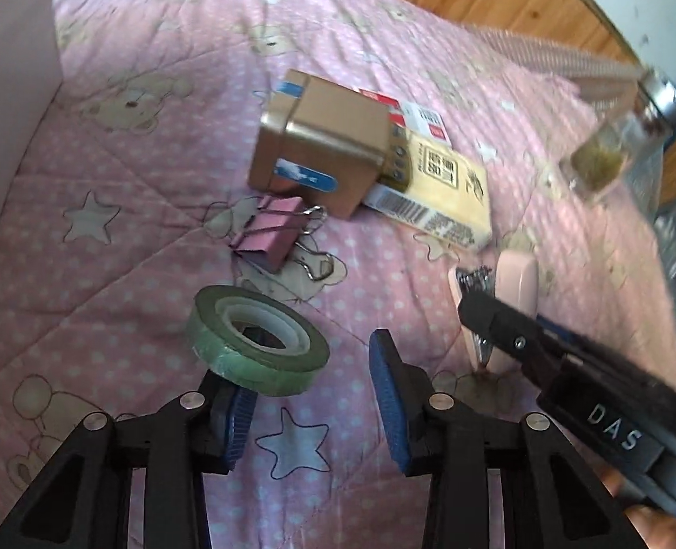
Question: Order the surface at (x=334, y=251) and the surface at (x=353, y=87) by distance to the camera: which is closest?
Answer: The surface at (x=334, y=251)

Question: Can you tell how far the surface at (x=308, y=232) is from the camera? Round it.
Answer: 15 cm

Question: Please tell me the depth of the surface at (x=48, y=303) as seen from the camera. Round it.
Answer: 9 cm

Question: Depth reading at the surface at (x=351, y=201)? Round it.
Answer: 15 cm

Question: Which sits closer to the camera, the surface at (x=247, y=29) or the surface at (x=69, y=329), in this frame?
Answer: The surface at (x=69, y=329)

